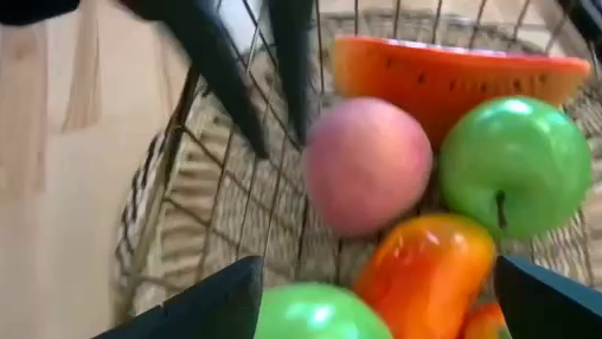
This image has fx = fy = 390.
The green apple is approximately 7.5 cm in width.
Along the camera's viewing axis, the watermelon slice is 20.9 cm out.
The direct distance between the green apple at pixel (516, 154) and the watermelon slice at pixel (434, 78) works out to 6.1 cm.
